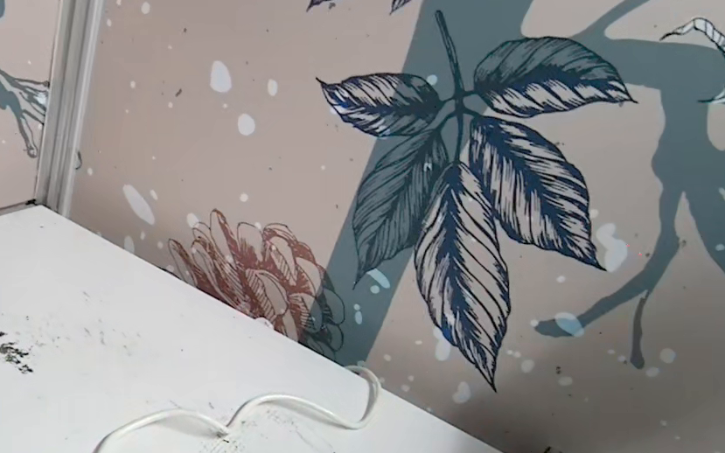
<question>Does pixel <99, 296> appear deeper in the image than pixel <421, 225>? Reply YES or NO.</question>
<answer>NO</answer>
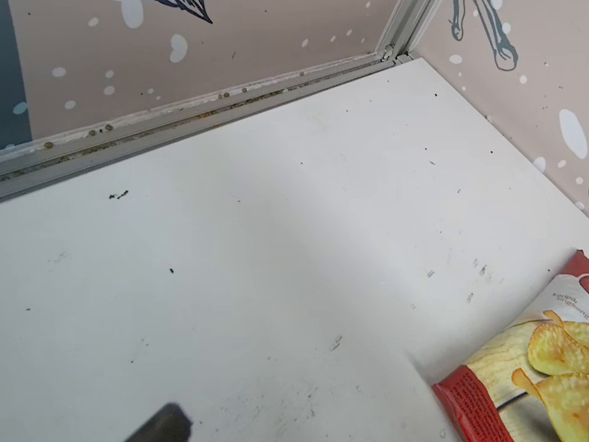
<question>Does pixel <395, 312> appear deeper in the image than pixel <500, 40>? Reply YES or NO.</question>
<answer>NO</answer>
